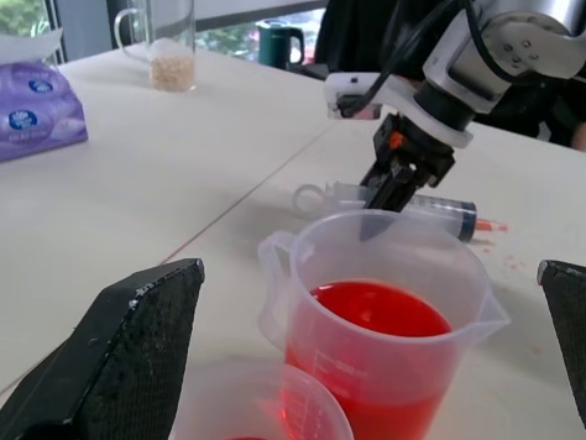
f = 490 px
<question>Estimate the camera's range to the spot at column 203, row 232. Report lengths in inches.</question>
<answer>About 15.2 in from the camera.</answer>
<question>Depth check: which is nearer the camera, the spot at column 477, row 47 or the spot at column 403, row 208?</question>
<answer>The spot at column 477, row 47 is closest.</answer>
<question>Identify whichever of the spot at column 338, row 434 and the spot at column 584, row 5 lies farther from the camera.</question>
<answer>The spot at column 584, row 5 lies farther out.</answer>
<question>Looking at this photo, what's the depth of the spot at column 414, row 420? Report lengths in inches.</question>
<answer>About 8.4 in.</answer>
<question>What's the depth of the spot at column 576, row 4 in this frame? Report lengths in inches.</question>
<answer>Maybe 10.4 in.</answer>
